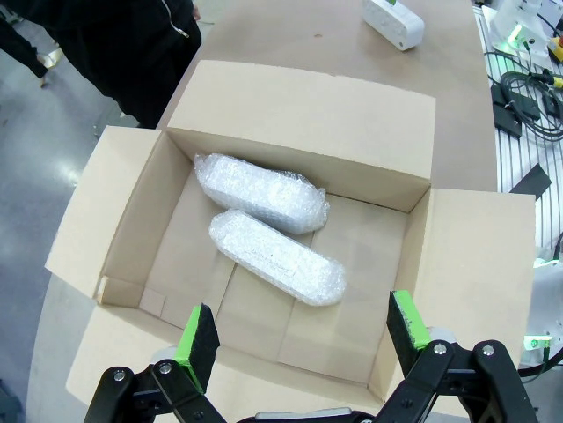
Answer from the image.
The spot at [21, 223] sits 1.591m from the camera.
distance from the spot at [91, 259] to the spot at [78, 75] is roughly 2.467m
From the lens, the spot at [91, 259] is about 0.353m away.
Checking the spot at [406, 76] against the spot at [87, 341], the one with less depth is the spot at [87, 341].
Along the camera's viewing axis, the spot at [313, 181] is 0.436m out.
